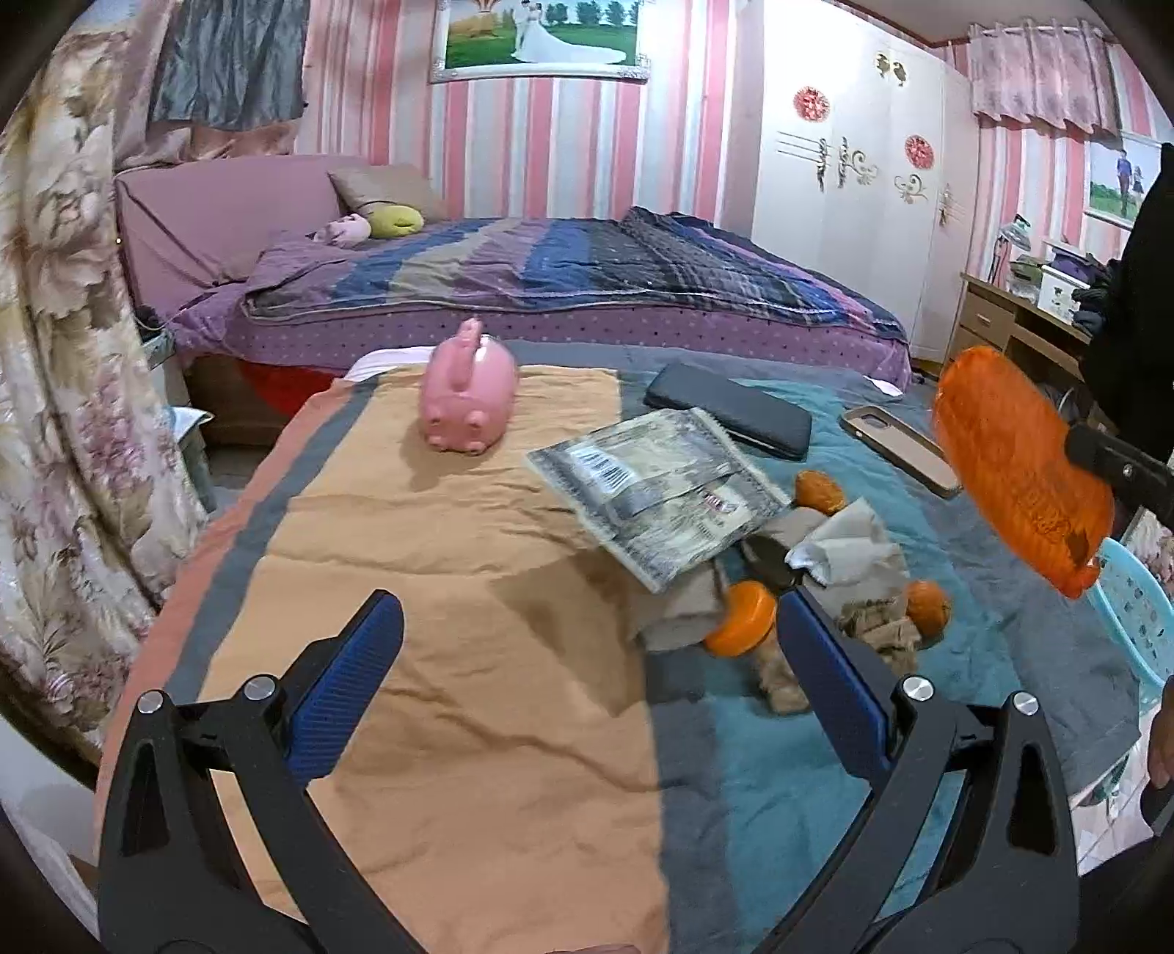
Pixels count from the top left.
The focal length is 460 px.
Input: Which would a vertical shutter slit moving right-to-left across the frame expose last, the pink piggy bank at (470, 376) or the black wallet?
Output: The pink piggy bank
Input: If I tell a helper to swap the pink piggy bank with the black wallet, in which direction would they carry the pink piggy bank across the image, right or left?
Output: Right
